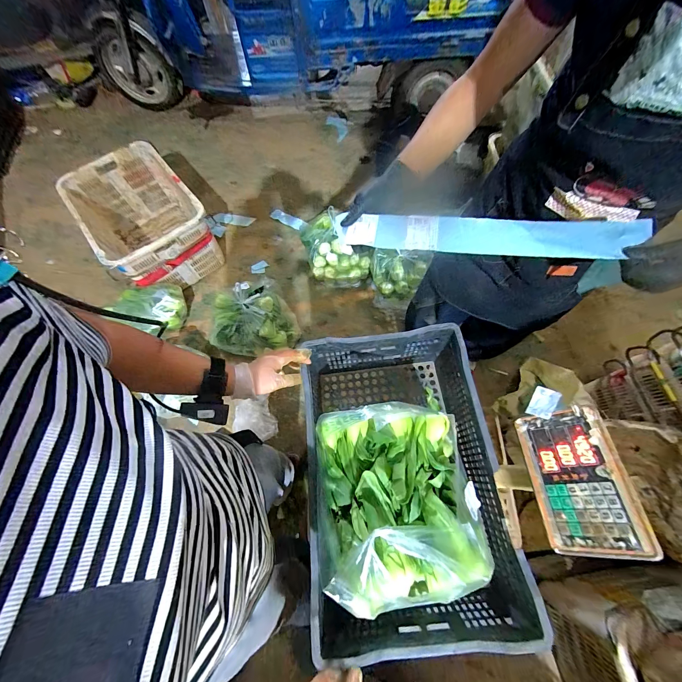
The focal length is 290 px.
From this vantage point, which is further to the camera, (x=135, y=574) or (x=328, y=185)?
(x=328, y=185)

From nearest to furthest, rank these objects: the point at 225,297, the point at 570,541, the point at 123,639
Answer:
the point at 123,639 → the point at 570,541 → the point at 225,297

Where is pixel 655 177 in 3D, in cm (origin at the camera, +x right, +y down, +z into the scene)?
(44.3, -23.0, 41.0)

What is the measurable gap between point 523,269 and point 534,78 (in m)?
0.997

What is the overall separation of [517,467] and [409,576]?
0.443 metres

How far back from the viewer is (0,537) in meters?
0.138

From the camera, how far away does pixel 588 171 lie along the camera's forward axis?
0.450 m

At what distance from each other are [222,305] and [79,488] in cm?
108.9

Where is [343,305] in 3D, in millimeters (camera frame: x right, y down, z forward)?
(13, -179, 1473)

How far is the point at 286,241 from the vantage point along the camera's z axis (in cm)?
163.6

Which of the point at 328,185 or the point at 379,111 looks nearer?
the point at 328,185

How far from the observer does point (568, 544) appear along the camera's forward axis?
1.694 ft

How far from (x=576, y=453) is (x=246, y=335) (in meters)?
1.068

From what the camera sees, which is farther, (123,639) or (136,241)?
(136,241)

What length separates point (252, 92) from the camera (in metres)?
1.735

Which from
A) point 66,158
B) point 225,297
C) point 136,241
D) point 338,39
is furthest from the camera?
point 66,158

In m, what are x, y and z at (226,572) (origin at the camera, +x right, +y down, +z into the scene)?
(-0.116, 0.236, 0.296)

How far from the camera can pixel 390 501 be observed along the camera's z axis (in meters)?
0.579

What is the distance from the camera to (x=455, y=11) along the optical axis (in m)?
1.351

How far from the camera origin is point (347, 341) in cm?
72.6

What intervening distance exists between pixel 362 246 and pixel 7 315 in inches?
17.15

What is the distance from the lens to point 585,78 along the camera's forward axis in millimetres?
367

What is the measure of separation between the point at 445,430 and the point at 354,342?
286mm
